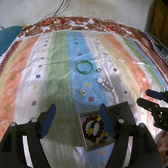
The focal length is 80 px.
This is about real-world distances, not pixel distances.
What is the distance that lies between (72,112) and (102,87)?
14.3cm

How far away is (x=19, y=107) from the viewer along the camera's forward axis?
0.194 meters

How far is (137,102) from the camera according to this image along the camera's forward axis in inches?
5.21

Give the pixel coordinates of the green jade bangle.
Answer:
(84, 67)

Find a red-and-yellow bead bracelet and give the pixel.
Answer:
[93, 130]

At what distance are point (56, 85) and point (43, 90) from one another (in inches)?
1.92

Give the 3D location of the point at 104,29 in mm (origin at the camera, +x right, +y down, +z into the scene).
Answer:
(209, -533, 637)

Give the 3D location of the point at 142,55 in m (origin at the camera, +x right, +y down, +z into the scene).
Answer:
(0.517, -0.252, 0.525)

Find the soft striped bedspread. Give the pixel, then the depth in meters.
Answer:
(57, 64), 0.326 meters

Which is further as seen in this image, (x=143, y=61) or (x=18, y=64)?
(x=143, y=61)

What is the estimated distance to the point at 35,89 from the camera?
24.2cm

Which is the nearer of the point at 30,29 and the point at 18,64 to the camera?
the point at 18,64

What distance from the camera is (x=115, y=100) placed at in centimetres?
26.3

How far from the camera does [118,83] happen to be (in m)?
0.304

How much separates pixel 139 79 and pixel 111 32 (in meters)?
0.555

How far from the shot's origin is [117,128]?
0.069 meters

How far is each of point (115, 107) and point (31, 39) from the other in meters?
0.685

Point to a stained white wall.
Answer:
[37,11]

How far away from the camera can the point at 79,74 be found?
1.018 ft

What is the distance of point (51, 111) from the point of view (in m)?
0.097

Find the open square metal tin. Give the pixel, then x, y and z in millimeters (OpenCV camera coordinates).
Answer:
(129,111), at (127, 72, 182)

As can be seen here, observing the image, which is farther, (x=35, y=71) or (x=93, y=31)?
(x=93, y=31)
